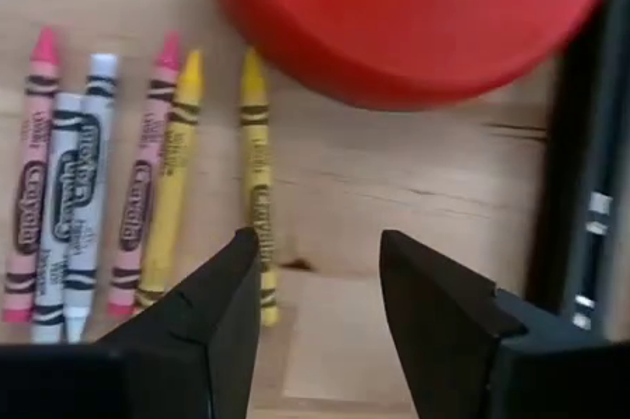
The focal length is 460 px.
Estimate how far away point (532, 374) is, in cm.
5.1
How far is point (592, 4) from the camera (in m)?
0.166
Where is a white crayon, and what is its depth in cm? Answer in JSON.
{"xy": [66, 117], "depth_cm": 14.2}
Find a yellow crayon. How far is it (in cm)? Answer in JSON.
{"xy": [256, 107], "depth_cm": 15.4}
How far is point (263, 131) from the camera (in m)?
0.154
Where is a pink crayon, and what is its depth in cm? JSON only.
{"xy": [41, 88], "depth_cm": 14.3}
